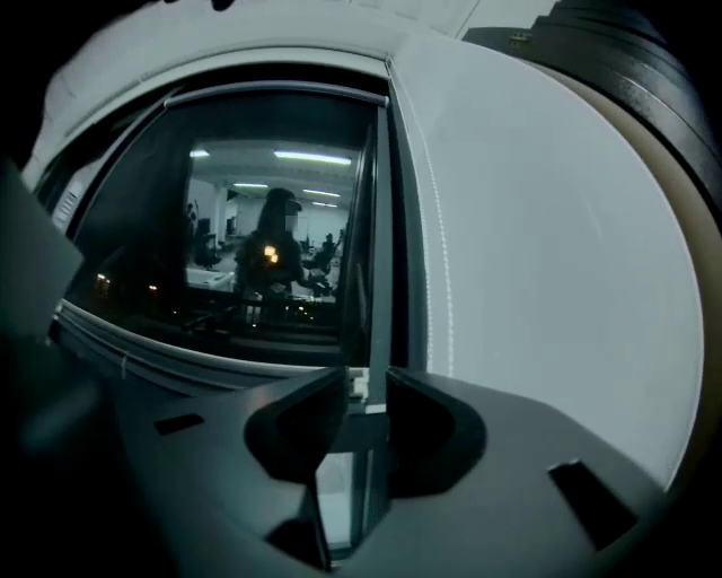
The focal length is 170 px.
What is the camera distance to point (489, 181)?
0.435 ft

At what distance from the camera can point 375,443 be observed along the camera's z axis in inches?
7.77

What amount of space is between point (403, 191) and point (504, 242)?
0.650ft

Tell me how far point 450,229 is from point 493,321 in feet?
0.392

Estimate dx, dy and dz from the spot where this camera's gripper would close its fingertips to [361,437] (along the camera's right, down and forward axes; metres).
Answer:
(0.005, 0.162, 0.090)

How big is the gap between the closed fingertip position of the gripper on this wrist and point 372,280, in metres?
0.151

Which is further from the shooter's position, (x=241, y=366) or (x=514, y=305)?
(x=241, y=366)

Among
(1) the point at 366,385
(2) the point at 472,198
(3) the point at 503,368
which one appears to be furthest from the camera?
(1) the point at 366,385

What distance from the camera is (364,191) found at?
295 mm

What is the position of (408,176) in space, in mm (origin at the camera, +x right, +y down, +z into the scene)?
(85, -203, 277)

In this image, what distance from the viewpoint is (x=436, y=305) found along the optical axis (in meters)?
0.205

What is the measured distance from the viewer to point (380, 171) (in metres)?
0.297

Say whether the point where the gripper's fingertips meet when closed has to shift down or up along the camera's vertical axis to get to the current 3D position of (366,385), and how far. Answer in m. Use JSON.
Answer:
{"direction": "down", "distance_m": 0.076}

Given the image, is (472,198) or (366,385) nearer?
(472,198)

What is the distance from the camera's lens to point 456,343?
0.533 feet

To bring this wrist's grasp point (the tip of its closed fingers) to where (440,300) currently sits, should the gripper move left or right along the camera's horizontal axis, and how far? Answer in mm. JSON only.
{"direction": "right", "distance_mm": 102}

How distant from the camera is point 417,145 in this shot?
0.906 ft

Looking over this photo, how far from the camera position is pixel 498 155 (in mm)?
117

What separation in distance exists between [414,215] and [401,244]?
5.8cm

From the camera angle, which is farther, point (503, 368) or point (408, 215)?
point (408, 215)

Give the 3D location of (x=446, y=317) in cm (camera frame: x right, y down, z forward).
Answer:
(9.6, 3.6, 18.4)

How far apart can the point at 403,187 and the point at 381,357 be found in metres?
0.274

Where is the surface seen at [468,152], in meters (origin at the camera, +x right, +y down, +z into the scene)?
(0.128, -0.162, 0.155)

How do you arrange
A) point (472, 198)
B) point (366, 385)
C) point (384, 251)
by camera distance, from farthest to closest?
point (384, 251), point (366, 385), point (472, 198)

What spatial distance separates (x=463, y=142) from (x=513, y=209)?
0.430 ft

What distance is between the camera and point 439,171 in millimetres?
214
